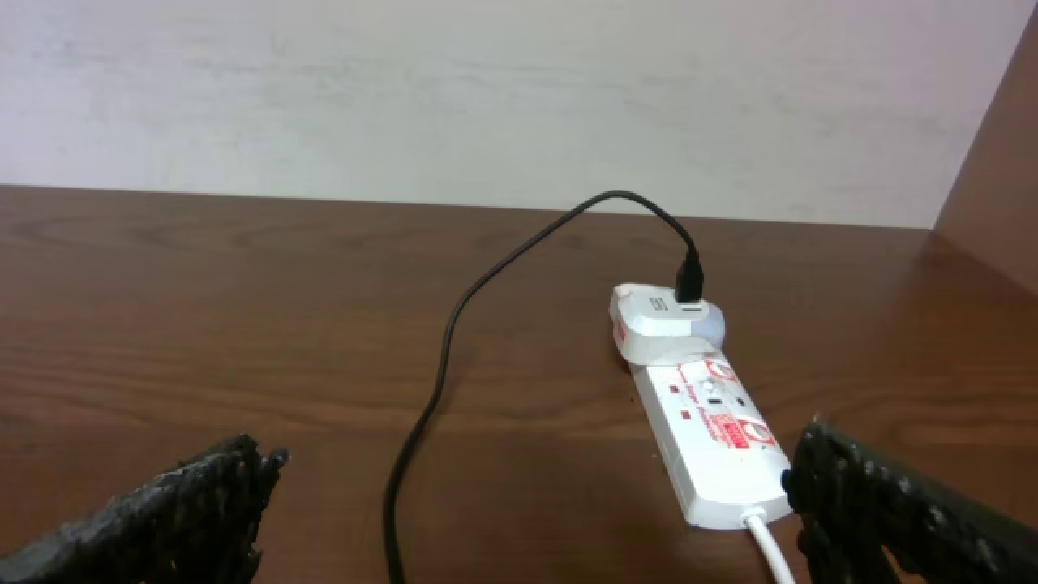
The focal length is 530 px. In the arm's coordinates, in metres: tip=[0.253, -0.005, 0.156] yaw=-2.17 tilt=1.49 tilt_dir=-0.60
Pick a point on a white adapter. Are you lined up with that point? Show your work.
White adapter: pixel (725, 461)
Where the gripper would land if lowered straight down: below the picture
Offset right in the picture ≈ 0.118 m
Offset up in the picture ≈ 0.132 m
Picture right, in the arm's axes = (cos(yaw), sin(yaw)) = (cos(-2.17), sin(-2.17)) = (-0.564, -0.826)
Picture up, in the arm's axes = (-sin(yaw), cos(yaw)) = (0.826, -0.564)
Move = offset right × picture right + offset up × picture up = 0.118 × (-0.564, -0.826) + 0.132 × (0.826, -0.564) = (0.042, -0.172) m
Target = tip + move = (0.253, -0.005) + (0.042, -0.172) = (0.295, -0.177) m
Distance to move = √(0.042² + (-0.172)²) = 0.177 m
Lined up (within 0.02 m)? 0.177 ≥ 0.02, so no
